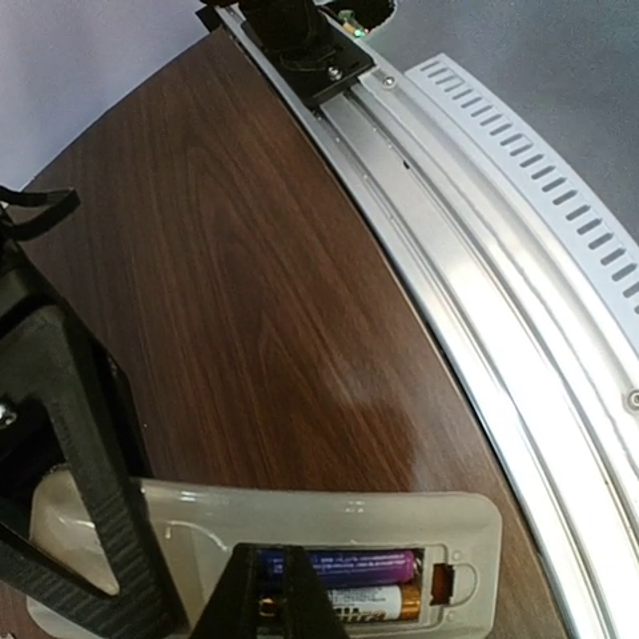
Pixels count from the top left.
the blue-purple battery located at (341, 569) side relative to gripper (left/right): right
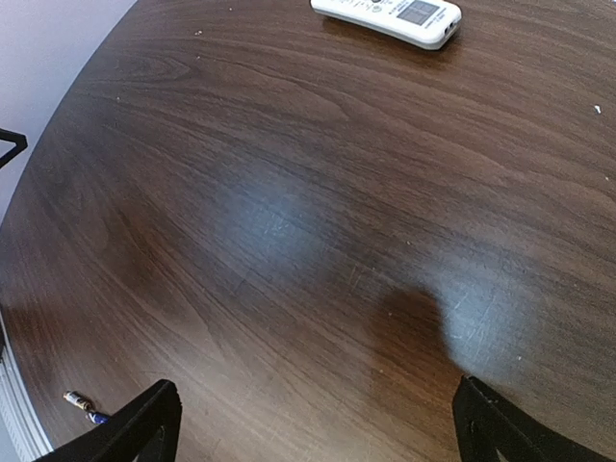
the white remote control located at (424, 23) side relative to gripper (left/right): right
